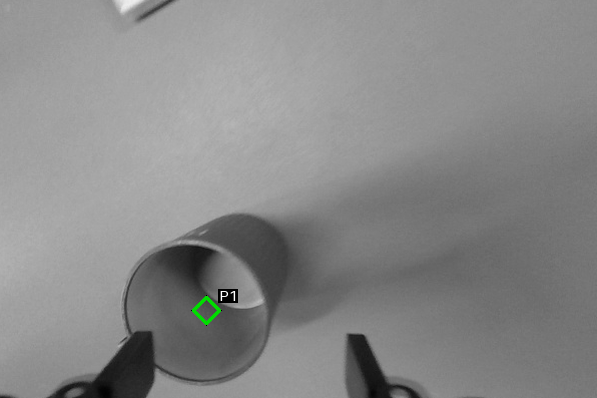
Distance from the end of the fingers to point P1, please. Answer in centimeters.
It's 11.4 centimetres.
